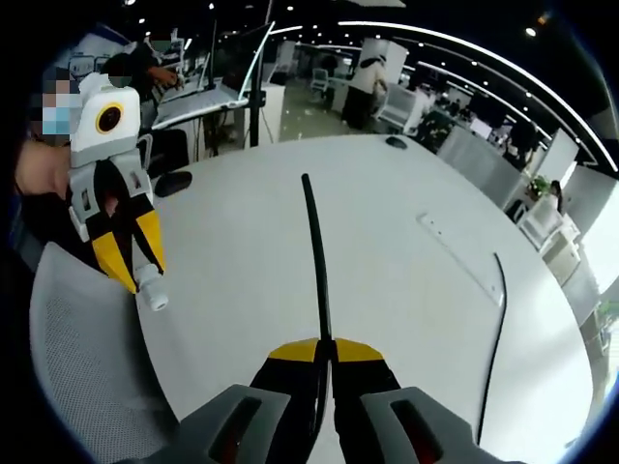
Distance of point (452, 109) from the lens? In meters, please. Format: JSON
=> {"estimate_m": 2.494}
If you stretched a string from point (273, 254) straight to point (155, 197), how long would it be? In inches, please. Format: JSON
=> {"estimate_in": 12.9}
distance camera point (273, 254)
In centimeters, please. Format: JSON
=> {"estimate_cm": 31.7}
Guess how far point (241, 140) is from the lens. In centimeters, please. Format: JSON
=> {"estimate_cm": 183.2}
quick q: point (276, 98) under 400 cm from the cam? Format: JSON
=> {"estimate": true}
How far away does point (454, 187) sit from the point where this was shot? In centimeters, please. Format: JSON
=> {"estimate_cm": 65.0}
